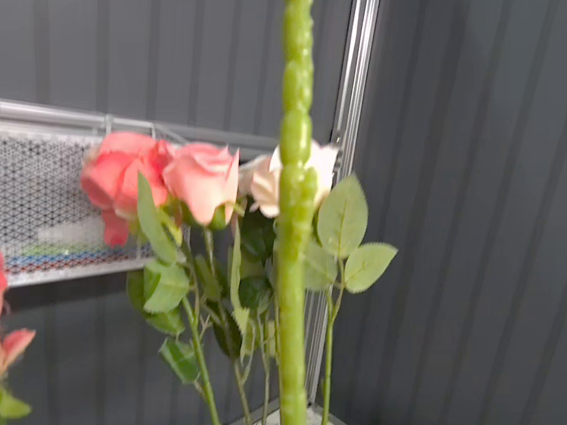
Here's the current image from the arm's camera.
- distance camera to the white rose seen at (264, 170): 320 millimeters.
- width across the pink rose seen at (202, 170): 50 millimeters.
